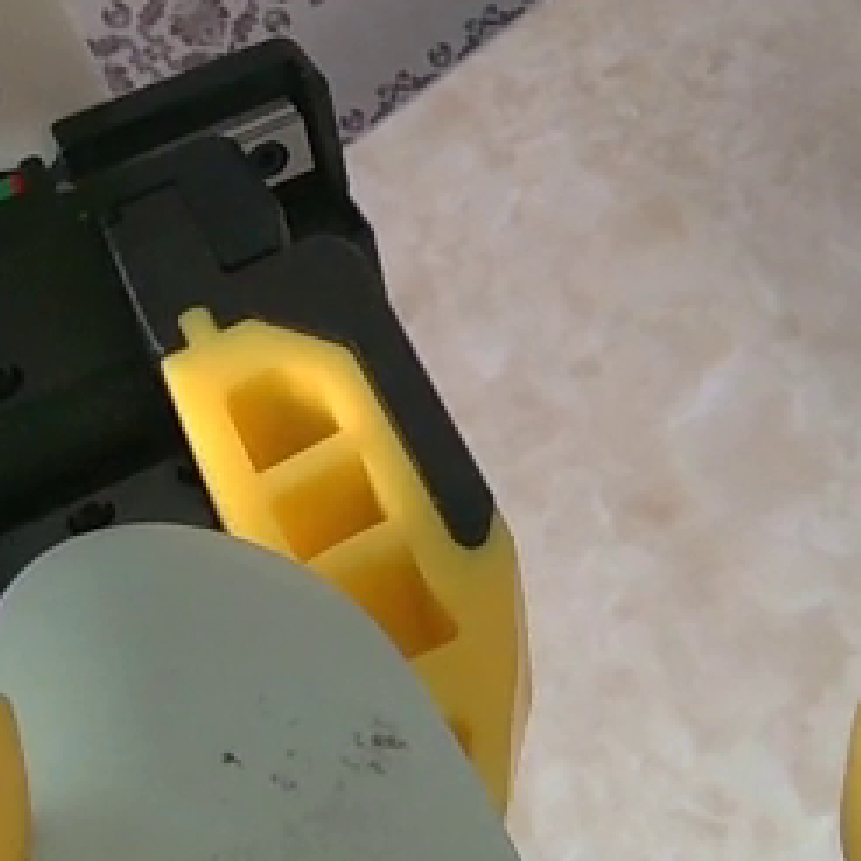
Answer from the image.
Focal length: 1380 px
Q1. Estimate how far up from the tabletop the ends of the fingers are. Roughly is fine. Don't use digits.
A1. thirty-three centimetres

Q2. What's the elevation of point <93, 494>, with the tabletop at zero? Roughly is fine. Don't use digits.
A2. twenty-nine centimetres

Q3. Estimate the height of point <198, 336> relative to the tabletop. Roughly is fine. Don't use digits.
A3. thirty-two centimetres

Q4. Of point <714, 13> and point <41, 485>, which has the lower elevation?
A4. point <714, 13>

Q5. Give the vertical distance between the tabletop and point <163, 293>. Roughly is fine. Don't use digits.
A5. thirty-two centimetres

